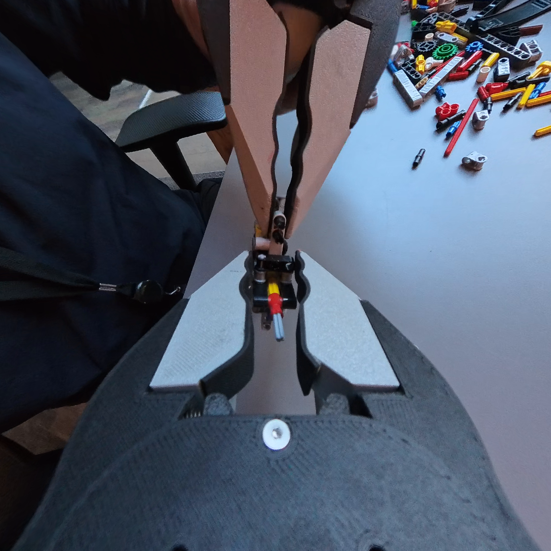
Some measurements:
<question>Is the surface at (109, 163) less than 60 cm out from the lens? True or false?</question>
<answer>true</answer>
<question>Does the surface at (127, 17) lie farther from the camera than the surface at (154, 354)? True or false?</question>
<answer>true</answer>
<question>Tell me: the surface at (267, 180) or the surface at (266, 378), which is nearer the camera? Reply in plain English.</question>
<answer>Closer: the surface at (267, 180)</answer>
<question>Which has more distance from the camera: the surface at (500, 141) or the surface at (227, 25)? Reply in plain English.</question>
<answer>The surface at (500, 141) lies farther out.</answer>
